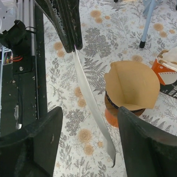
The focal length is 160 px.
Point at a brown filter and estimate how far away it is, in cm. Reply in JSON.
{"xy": [132, 83], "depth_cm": 34.9}
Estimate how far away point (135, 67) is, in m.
0.325
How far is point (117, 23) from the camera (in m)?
0.655
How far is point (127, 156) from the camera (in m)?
0.111
